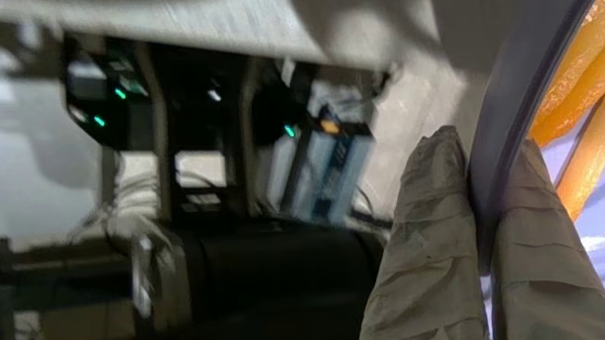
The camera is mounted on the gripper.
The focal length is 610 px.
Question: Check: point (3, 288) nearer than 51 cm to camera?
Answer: no

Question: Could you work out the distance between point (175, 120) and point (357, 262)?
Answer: 47.4 cm

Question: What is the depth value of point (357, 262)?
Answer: 49.2 cm

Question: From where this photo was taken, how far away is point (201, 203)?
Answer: 87.0 cm

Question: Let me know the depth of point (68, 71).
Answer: 85.9 cm

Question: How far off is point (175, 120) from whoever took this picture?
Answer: 88.9 cm

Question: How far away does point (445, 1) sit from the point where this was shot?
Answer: 19.4 cm

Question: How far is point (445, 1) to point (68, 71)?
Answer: 75.1 cm

